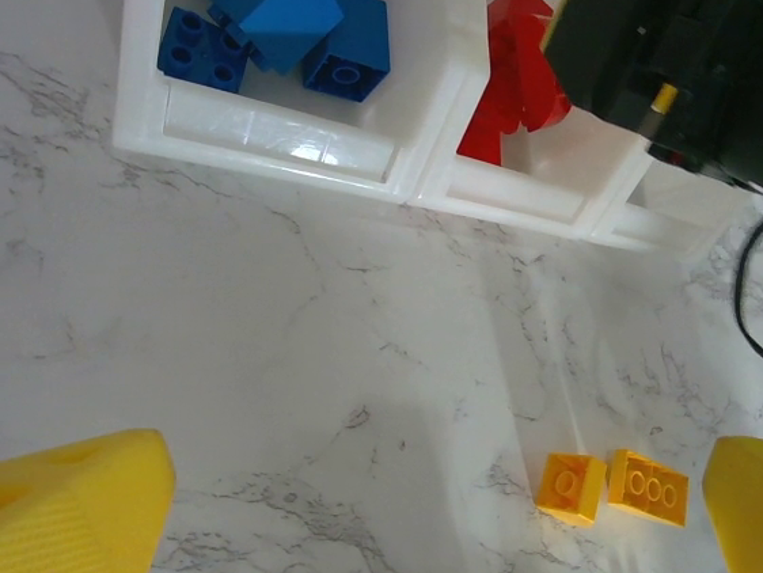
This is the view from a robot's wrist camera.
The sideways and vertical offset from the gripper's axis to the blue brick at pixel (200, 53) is 3.8 in left and 2.1 in up.
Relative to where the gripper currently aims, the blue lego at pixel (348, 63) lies 1.7 in left and 1.8 in up.
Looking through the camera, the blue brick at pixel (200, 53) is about 8.4 in away.
